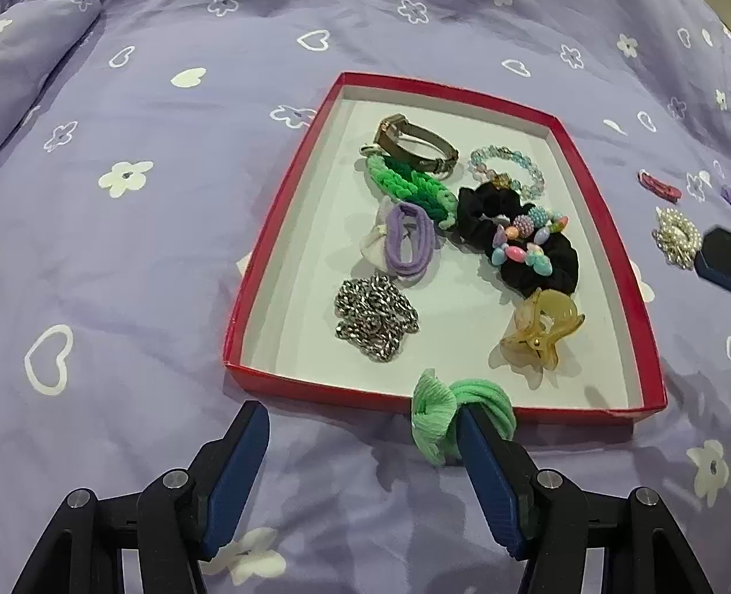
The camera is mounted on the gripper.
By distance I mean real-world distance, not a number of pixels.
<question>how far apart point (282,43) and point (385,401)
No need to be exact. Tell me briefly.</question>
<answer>The 3D distance between point (282,43) and point (385,401) comes to 0.39m.</answer>
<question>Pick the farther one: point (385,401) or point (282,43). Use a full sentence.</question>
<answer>Checking point (385,401) against point (282,43), the farther from the camera turns out to be point (282,43).</answer>
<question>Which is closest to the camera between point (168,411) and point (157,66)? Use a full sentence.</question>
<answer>In this photo, of point (168,411) and point (157,66), the one closer to the camera is point (168,411).</answer>
